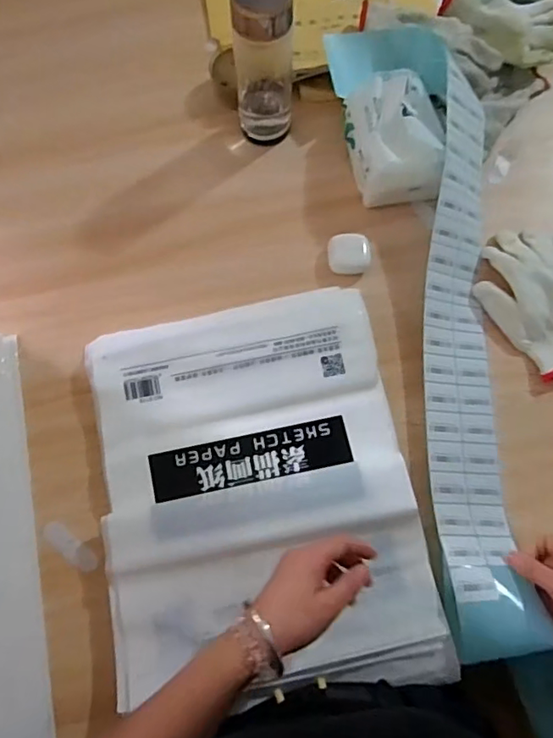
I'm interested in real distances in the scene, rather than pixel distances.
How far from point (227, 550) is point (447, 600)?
0.21 meters

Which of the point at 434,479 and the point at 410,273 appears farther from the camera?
the point at 410,273

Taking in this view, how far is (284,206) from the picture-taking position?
2.193ft

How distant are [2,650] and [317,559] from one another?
28.3cm

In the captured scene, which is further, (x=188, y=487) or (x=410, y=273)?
(x=410, y=273)

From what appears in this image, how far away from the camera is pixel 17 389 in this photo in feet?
1.94

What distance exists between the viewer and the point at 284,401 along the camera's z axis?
1.882ft

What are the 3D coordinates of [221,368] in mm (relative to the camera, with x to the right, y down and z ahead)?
(-60, 0, 582)

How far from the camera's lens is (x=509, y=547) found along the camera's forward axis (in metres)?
0.53

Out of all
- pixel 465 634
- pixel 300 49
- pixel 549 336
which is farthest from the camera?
pixel 300 49

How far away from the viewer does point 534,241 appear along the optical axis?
24.96 inches

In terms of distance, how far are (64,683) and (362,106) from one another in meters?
0.68

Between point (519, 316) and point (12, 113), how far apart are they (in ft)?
2.24

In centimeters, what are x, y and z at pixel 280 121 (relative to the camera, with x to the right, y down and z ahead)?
(0.5, -31.4, 67.8)

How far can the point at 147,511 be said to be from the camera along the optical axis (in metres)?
0.53

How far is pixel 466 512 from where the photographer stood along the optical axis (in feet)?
1.79

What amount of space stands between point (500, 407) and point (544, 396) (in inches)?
1.87

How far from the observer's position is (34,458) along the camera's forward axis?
1.877 feet

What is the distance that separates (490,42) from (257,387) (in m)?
0.55

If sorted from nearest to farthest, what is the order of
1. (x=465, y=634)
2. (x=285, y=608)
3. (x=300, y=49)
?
(x=285, y=608), (x=465, y=634), (x=300, y=49)

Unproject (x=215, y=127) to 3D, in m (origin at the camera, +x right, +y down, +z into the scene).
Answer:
(-0.079, -0.315, 0.697)

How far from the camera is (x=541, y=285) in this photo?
59.9 centimetres

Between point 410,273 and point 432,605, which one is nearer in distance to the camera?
point 432,605
